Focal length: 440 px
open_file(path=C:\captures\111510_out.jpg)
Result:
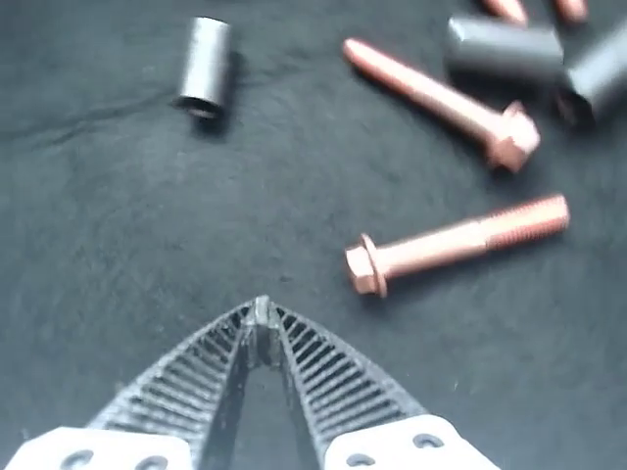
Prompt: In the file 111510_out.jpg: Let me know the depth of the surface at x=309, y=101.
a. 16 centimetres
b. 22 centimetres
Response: a. 16 centimetres

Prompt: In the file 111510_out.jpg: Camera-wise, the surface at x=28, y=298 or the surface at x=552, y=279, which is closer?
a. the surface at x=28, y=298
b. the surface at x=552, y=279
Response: b. the surface at x=552, y=279

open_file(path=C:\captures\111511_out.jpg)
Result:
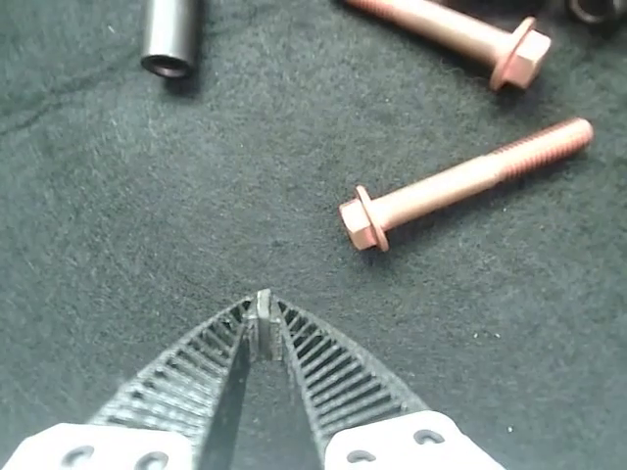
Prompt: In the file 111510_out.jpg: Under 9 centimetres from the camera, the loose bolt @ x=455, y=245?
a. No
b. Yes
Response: a. No

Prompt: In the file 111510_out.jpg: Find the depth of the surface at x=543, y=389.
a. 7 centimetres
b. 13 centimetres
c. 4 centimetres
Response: b. 13 centimetres

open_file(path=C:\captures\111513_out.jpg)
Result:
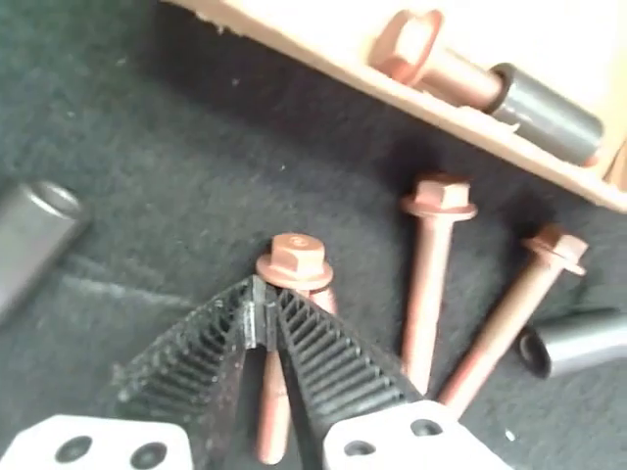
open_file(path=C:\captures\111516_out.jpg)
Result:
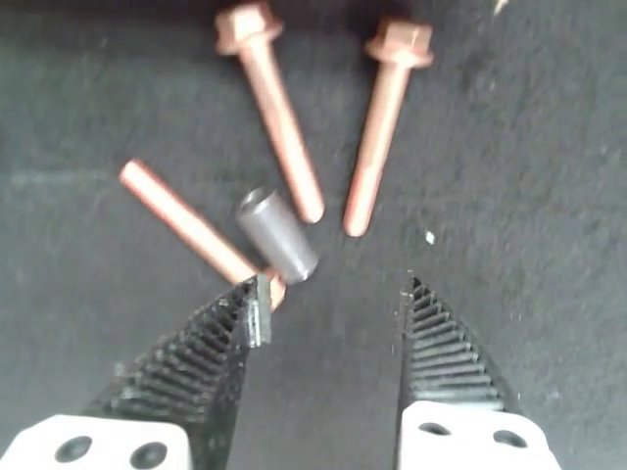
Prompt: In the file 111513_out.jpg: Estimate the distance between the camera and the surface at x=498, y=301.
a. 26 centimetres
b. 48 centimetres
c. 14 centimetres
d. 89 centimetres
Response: c. 14 centimetres

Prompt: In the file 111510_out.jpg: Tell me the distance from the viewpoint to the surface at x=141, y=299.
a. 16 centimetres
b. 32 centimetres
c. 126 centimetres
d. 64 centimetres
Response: a. 16 centimetres

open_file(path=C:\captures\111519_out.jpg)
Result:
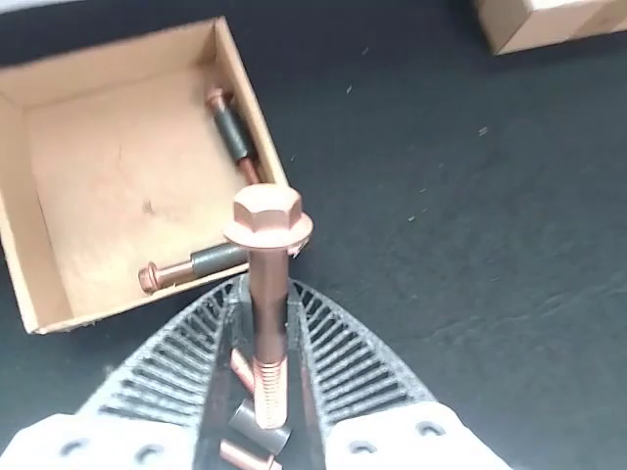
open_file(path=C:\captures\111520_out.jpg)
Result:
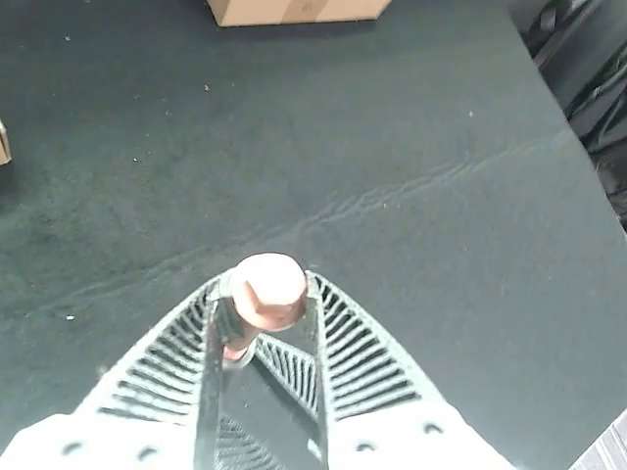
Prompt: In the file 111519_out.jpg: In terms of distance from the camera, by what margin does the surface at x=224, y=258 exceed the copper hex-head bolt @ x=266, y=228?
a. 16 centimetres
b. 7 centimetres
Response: a. 16 centimetres

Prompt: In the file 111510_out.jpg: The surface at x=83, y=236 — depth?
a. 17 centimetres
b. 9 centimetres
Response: a. 17 centimetres

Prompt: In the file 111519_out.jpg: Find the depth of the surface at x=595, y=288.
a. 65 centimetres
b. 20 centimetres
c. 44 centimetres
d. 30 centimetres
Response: d. 30 centimetres

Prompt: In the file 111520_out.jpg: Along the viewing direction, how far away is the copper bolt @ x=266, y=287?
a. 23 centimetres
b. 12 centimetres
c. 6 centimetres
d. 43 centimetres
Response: b. 12 centimetres

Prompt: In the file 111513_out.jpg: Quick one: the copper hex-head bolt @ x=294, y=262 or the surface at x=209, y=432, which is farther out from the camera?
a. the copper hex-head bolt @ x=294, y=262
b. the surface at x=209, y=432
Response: a. the copper hex-head bolt @ x=294, y=262

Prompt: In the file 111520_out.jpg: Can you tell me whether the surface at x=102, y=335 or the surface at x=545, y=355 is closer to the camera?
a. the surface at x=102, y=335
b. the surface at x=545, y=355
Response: a. the surface at x=102, y=335

